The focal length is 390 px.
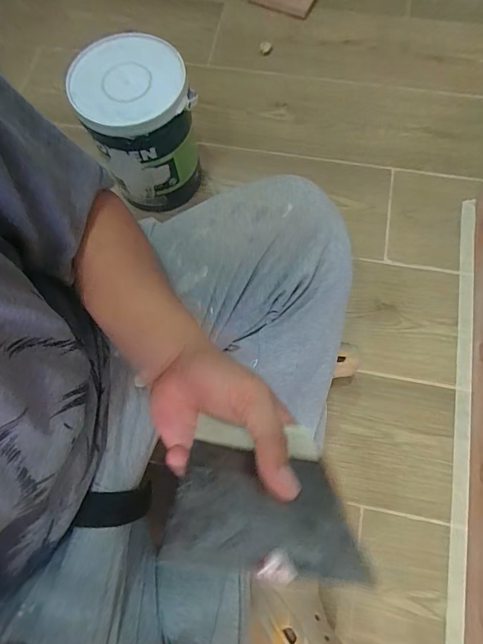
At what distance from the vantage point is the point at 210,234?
15.85 inches

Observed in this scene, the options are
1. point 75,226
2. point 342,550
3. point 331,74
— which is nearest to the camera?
point 342,550

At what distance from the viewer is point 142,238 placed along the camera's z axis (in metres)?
0.384

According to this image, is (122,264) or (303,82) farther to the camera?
(303,82)

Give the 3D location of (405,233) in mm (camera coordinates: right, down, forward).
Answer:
(302, -163, 714)

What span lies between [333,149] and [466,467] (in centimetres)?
62.2

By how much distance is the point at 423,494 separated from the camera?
1.907ft

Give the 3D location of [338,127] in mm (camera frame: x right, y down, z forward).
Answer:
(198, -399, 794)

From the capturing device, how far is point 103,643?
339 mm

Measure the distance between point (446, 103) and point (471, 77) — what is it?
0.174m

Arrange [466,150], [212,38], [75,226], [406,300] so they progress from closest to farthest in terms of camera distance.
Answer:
[75,226] < [406,300] < [466,150] < [212,38]

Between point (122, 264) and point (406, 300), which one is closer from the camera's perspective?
point (122, 264)

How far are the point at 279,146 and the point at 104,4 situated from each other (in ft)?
2.518

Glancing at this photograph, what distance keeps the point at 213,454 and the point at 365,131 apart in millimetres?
779

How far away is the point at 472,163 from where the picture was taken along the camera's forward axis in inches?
28.96

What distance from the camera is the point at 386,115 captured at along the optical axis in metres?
0.795

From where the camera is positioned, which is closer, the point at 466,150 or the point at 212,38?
the point at 466,150

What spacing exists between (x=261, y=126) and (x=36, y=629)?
85.5 centimetres

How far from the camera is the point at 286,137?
799 millimetres

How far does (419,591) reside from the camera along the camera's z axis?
0.548m

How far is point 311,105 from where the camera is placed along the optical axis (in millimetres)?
807

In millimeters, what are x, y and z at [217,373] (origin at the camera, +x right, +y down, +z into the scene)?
(-16, 34, 255)

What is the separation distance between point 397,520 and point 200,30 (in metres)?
1.193
